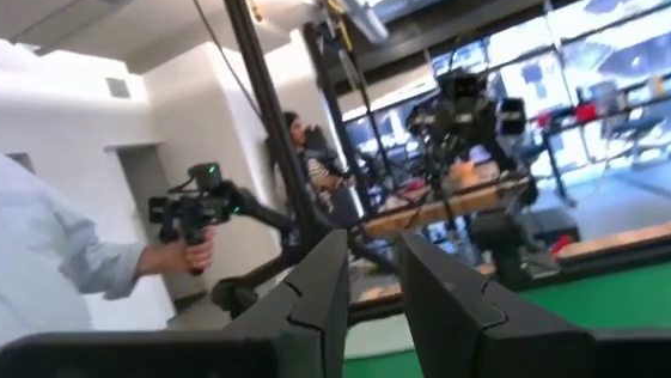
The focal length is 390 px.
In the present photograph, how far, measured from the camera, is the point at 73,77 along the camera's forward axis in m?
4.03

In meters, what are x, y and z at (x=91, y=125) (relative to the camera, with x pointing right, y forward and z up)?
(-2.537, 4.071, 0.668)

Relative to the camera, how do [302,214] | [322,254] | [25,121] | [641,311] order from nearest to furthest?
[322,254]
[641,311]
[302,214]
[25,121]

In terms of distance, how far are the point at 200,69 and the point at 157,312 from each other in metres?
2.78

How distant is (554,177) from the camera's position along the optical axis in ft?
13.55

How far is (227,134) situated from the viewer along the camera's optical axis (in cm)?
451.2

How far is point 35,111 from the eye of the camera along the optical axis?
11.892ft

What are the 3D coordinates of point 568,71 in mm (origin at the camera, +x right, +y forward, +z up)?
(2583, 4188, 1304)

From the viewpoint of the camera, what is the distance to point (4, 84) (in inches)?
135.98

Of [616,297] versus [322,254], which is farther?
[616,297]

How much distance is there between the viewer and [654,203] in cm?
291.0

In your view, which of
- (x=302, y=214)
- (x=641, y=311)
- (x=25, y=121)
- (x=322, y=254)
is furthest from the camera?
(x=25, y=121)

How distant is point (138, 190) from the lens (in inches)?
177.29

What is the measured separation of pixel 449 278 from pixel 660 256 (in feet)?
2.51

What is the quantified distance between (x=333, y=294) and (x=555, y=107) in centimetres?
497.3

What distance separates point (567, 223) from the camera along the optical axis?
1939 millimetres

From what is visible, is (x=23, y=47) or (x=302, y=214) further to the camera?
(x=23, y=47)

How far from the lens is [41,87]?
12.207ft

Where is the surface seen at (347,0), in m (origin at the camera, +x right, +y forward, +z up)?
(0.112, 3.505, 1.719)

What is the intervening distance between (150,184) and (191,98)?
1.13 meters

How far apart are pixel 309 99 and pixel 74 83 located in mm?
2423

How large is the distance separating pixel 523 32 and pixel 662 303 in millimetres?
4519

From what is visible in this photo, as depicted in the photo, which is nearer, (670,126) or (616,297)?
(616,297)
